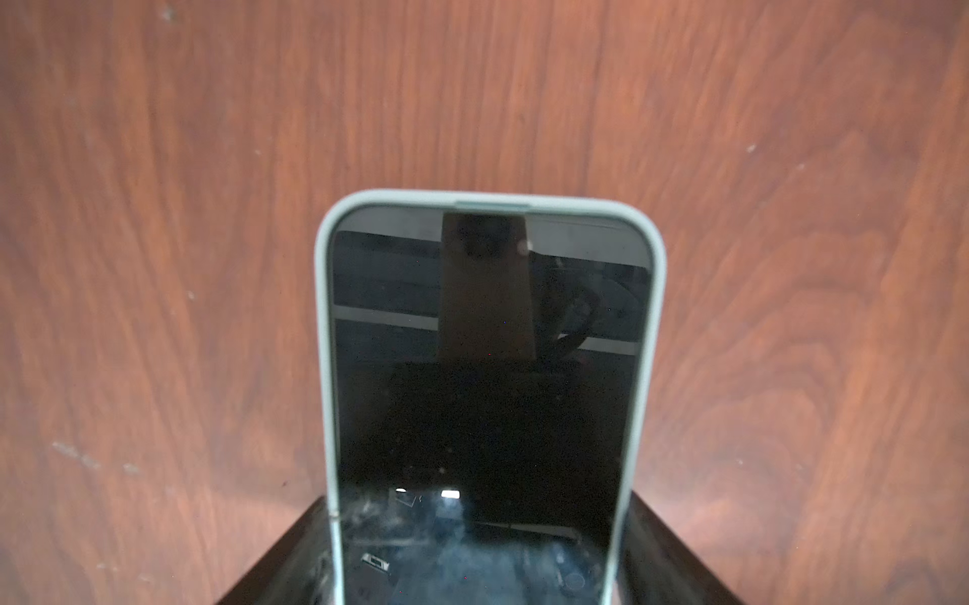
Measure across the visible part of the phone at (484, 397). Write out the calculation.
Real size ≈ 7.4 cm
Endpoints: (322, 397), (645, 397)
Size in pixels = 645 - 322 = 323 px
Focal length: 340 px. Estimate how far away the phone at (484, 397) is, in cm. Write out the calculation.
Distance from the camera = focal length * real size / size in pixels = 340 * 7.4 / 323 = 7.8 cm
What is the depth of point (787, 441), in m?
0.092
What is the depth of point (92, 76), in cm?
7.5
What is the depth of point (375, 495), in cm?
8.2
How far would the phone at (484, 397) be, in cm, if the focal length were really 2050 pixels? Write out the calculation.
Distance from the camera = focal length * real size / size in pixels = 2050 * 7.4 / 323 = 47.0 cm
